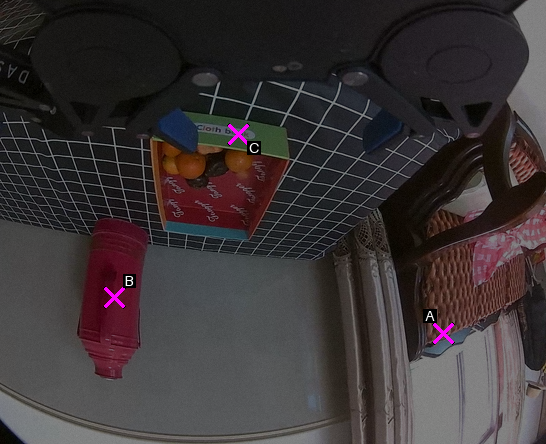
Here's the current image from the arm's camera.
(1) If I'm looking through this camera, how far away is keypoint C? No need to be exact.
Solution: 11 in
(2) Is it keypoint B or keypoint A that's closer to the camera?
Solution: keypoint B
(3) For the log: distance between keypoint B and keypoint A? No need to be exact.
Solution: 40 in
